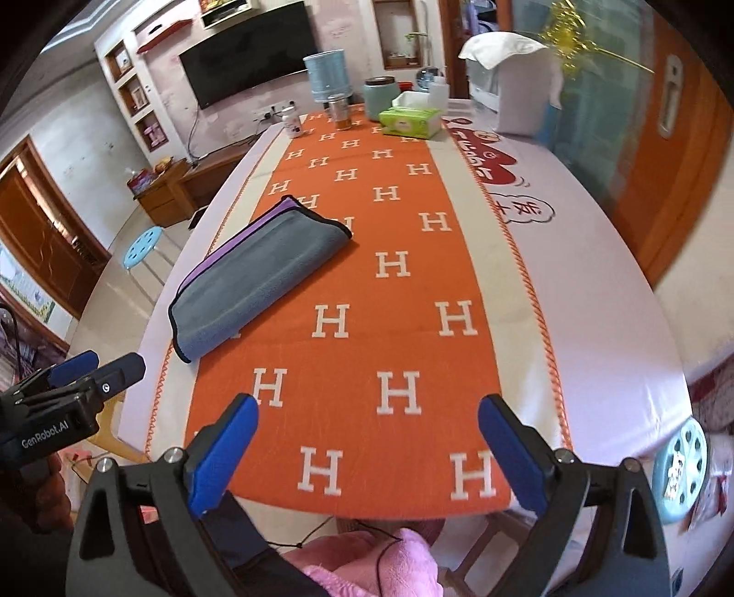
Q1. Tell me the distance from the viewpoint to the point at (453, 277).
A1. Around 34.5cm.

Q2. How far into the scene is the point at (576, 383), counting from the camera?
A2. 24.4cm from the camera.

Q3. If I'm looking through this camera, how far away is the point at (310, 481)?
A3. About 24.1cm from the camera.

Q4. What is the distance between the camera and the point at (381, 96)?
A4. Estimated at 60.9cm.

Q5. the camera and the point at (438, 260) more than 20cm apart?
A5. Yes.

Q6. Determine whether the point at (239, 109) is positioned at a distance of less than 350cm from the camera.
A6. Yes.

